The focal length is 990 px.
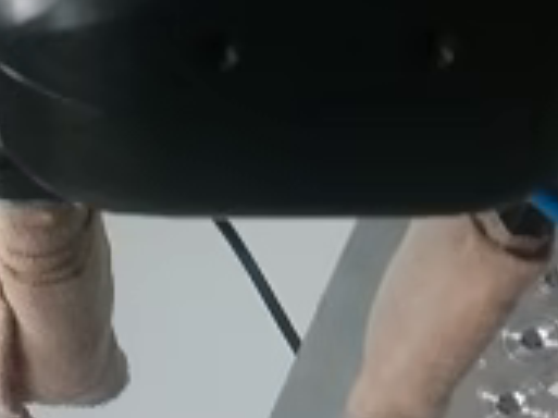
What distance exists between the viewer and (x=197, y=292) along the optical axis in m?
1.166

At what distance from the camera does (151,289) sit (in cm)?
118.7

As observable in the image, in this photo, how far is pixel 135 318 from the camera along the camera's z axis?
1.170m

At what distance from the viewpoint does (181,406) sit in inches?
43.01

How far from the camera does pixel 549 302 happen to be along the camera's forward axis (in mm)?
281

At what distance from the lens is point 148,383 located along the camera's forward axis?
3.668ft

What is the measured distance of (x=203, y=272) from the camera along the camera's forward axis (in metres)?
1.178

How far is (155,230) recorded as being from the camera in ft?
4.037

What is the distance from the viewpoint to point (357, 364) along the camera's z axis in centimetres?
28.6

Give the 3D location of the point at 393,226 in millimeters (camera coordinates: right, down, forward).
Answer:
(35, 6, 308)
